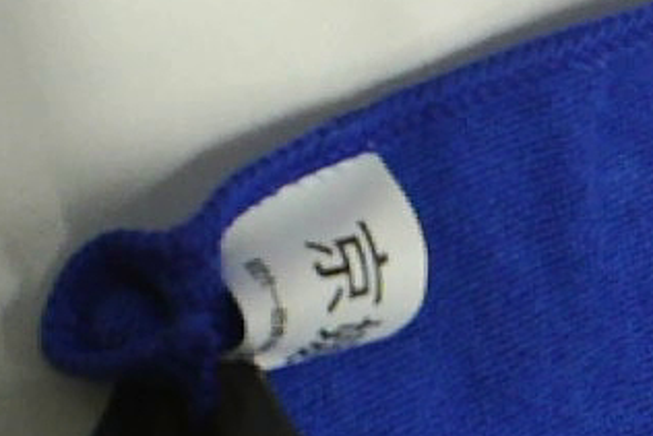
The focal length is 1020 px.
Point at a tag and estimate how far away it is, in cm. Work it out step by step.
Position in the image: (323, 263)
Endpoints: (294, 182), (342, 347)
Apparent size = √((342 − 294)² + (347 − 182)²) = 172 px
Physical size ≈ 2.1 cm
Distance from the camera = focal length × physical size ÷ apparent size = 1020 × 2.1 ÷ 172 = 12.5 cm
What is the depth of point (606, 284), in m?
0.147
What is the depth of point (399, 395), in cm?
13.4
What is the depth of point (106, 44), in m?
0.117
